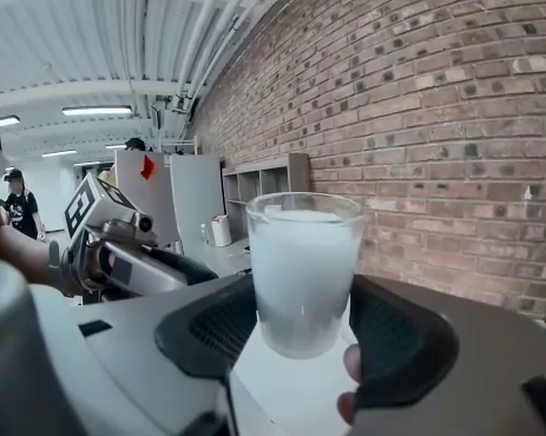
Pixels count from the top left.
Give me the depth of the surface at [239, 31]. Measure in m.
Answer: 1.114 m
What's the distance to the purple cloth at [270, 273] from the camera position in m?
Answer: not in this picture
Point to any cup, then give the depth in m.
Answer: [303, 268], 0.068 m
